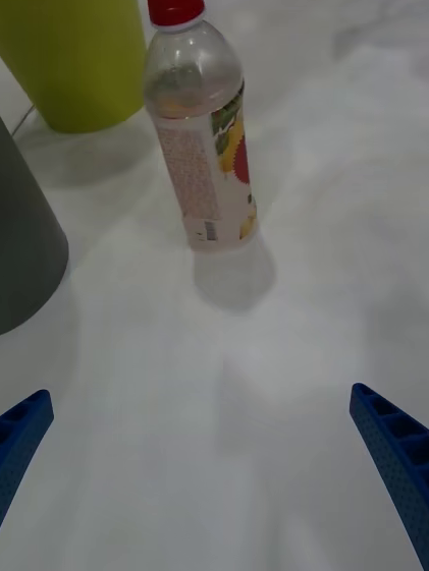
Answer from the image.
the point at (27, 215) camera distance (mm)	320
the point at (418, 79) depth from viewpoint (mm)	452
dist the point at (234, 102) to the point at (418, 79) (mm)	316
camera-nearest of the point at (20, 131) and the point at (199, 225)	point at (199, 225)
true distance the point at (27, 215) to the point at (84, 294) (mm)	87
